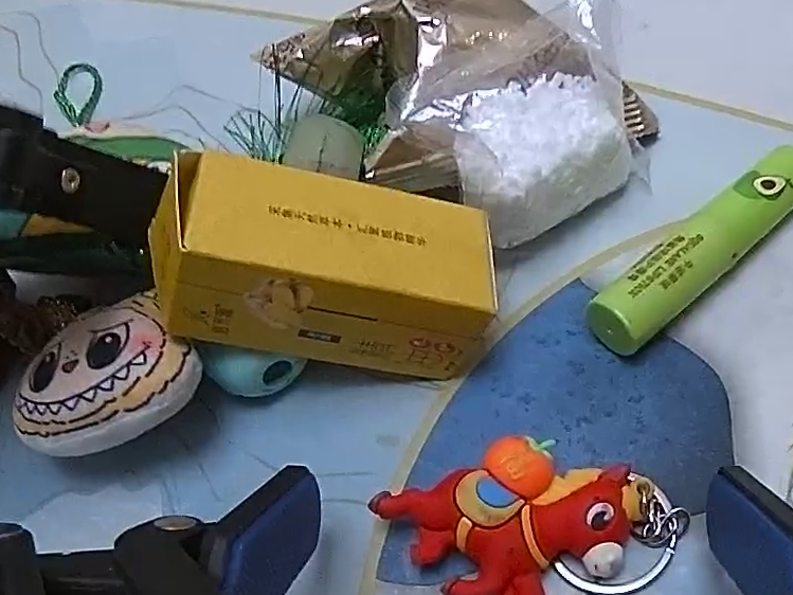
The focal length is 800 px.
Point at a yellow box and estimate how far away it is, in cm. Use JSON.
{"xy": [321, 262], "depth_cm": 16.1}
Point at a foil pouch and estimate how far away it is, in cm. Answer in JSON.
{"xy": [406, 39], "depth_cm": 21.0}
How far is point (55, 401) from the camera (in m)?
0.158
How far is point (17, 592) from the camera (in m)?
0.068
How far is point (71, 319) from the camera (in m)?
0.182
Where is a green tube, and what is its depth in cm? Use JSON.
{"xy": [702, 246], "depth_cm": 19.7}
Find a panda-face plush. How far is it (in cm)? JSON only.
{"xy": [109, 380], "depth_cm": 16.0}
